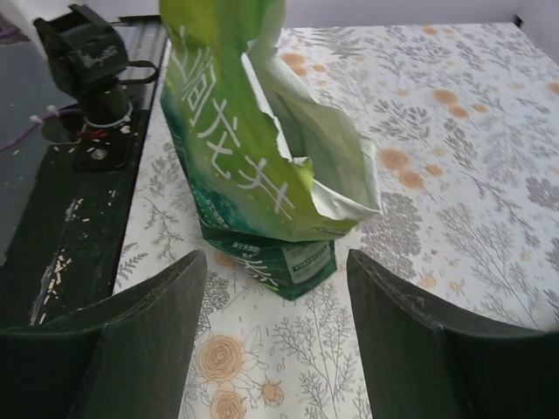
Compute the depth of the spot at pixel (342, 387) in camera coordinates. about 11.6 inches
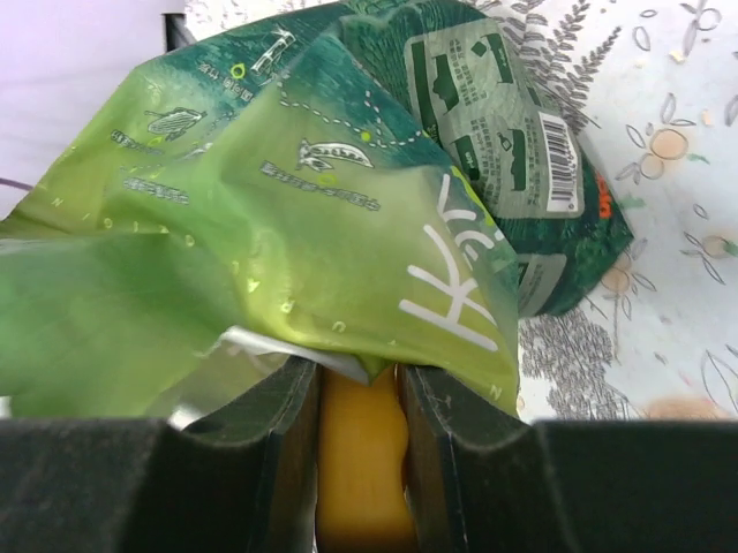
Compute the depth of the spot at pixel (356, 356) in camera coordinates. about 4.4 inches
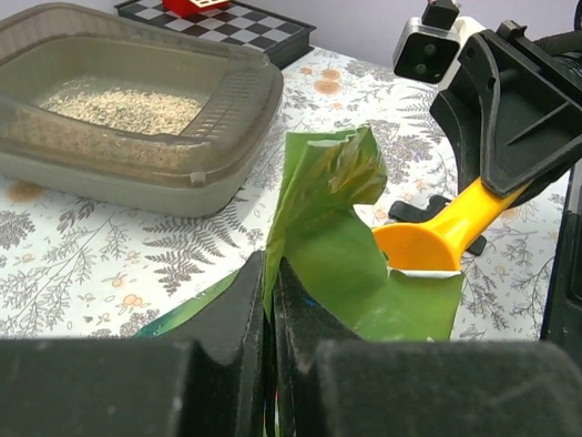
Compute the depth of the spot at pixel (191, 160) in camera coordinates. about 15.4 inches
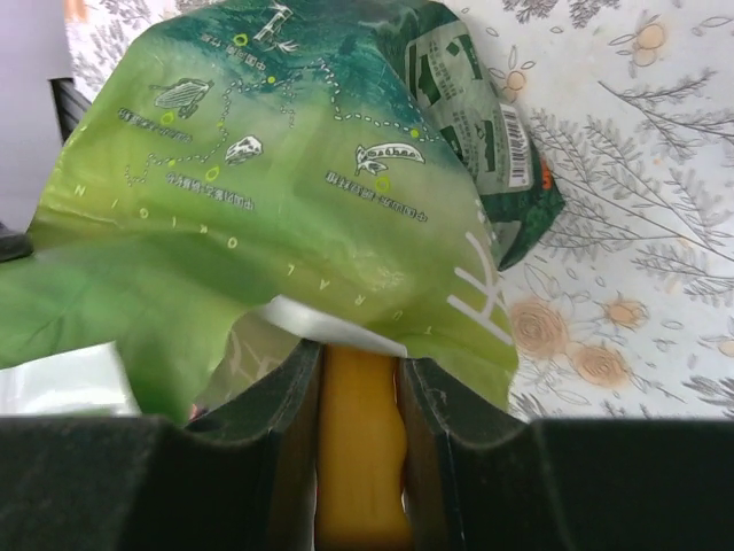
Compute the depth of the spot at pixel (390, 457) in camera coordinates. about 4.0 inches
